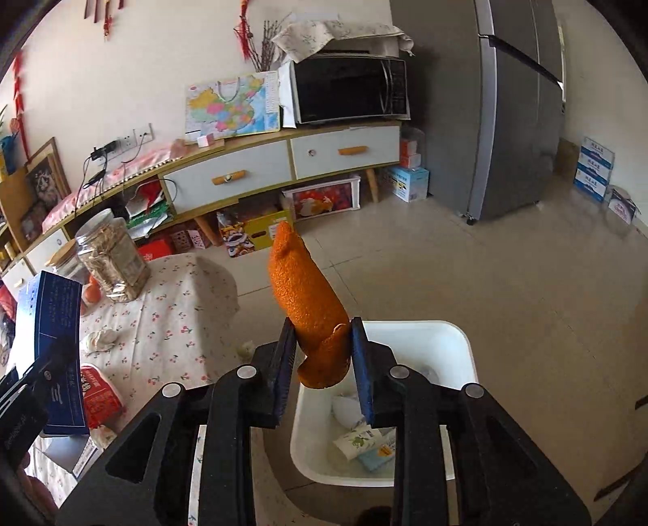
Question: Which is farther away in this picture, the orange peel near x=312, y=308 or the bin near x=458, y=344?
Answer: bin

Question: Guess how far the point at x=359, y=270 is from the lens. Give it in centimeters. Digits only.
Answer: 81.0

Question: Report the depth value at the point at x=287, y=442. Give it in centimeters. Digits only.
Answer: 42.3

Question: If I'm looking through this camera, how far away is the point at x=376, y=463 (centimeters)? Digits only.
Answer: 34.4

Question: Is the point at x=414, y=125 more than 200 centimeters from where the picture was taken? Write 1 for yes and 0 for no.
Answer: 0

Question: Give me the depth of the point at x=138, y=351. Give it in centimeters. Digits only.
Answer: 25.6

